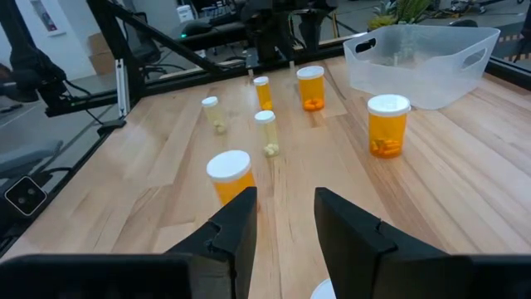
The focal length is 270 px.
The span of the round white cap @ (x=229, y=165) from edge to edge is 4 centimetres.
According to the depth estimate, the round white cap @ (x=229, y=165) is 26 centimetres from the camera.
